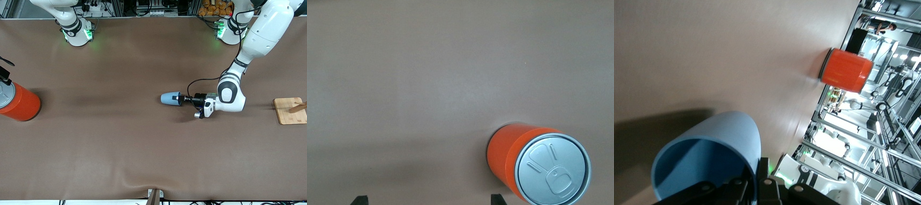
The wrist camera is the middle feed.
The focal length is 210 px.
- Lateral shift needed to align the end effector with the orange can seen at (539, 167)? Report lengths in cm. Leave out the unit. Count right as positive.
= 21.1
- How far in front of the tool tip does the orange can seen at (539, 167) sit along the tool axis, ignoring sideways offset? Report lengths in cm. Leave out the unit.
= 25.6
